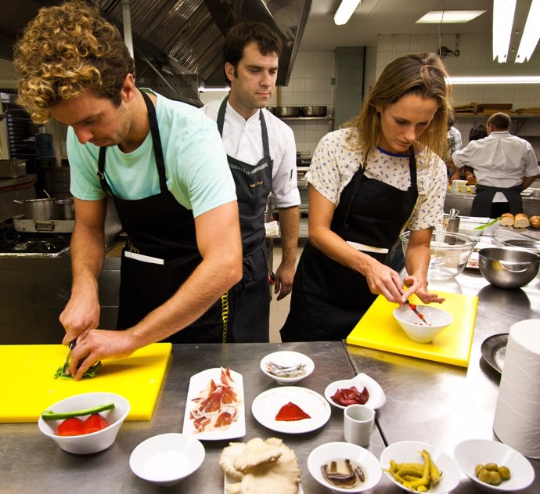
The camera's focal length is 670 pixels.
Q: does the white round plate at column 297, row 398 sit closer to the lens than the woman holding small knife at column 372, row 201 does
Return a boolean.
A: true
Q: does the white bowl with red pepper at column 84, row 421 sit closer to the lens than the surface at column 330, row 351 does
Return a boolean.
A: true
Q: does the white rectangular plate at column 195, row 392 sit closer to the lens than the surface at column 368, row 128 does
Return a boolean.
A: true
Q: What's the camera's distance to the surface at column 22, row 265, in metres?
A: The surface at column 22, row 265 sits about 2.537 metres away.
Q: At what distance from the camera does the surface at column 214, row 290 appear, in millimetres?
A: Approximately 1453 millimetres.
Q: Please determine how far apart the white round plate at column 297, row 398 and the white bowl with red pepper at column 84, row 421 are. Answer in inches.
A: 16.4 inches
